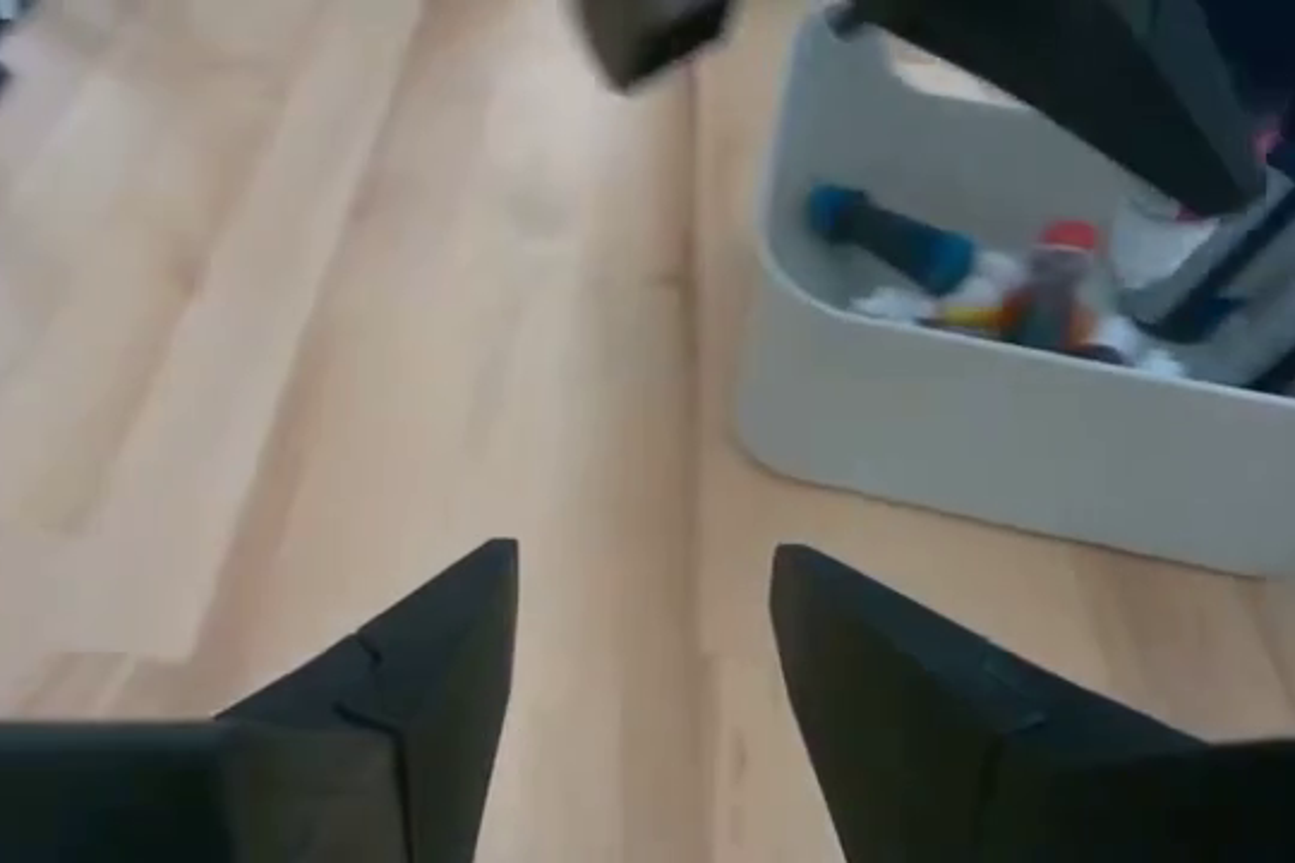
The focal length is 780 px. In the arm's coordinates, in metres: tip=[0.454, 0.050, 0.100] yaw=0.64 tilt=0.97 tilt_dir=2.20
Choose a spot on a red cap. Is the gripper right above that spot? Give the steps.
Red cap: at (1070, 236)
Where the gripper would land: (622, 753)
Offset right in the image ≈ 0.148 m
Offset up in the image ≈ 0.154 m
Image right, in the arm's axes = (cos(yaw), sin(yaw)) = (cos(0.64), sin(0.64)) = (0.802, 0.597)
Image up, in the arm's axes = (-sin(yaw), cos(yaw)) = (-0.597, 0.802)
Move = offset right × image right + offset up × image up = 0.148 × (0.802, 0.597) + 0.154 × (-0.597, 0.802) = (0.027, 0.212) m
Goal = tip + move = (0.454, 0.050) + (0.027, 0.212) = (0.481, 0.262) m
Distance to move = √(0.027² + 0.212²) = 0.214 m
Lined up (within 0.02 m)? 0.214 ≥ 0.02, so no
